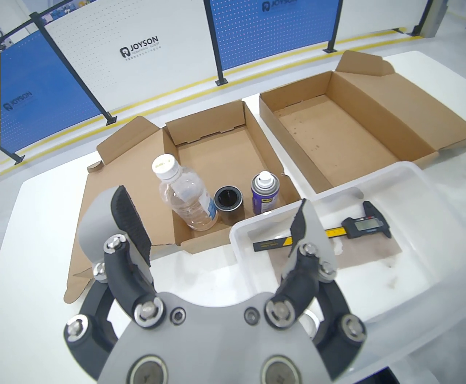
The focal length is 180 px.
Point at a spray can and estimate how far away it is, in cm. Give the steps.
Location: (265, 194)
Opposite edges: (252, 193), (279, 191)
Size in pixels = sqrt((279 - 252)^2 + (193 - 191)^2) = 27 px
True size: about 4.0 cm
Depth = focal length * true size / size in pixels = 180 * 4.0 / 27 = 26.7 cm
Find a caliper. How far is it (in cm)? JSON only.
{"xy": [367, 225], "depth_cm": 28.5}
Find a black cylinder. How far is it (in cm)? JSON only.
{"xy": [229, 204], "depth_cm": 31.8}
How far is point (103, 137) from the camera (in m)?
2.06
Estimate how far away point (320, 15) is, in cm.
179.9
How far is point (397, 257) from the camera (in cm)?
26.8
